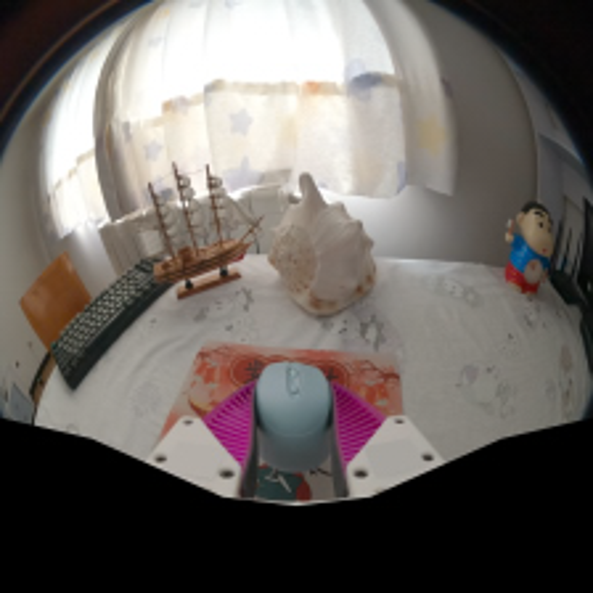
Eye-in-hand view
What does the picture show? It shows a gripper at a computer mouse on a table that also holds a keyboard, a model ship, a seashell and a cartoon figure.
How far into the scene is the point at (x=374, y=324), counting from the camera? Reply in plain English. It's 0.321 meters away.
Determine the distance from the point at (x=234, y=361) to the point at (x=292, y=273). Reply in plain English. The distance is about 0.159 meters.
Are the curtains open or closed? The curtains are drawn closed, with light shining through them.
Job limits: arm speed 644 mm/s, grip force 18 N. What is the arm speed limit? The arm speed limit is 644 mm/s.
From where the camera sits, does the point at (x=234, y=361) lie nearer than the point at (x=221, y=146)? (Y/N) Y
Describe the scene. A gripper with magenta ribbed fingers is around a light blue computer mouse over a red patterned mat on a table with a white patterned cloth. Behind it are a black keyboard, a model sailing ship, a big seashell and a cartoon boy figure in a blue top. Light comes through pale curtains with star shapes at the back.
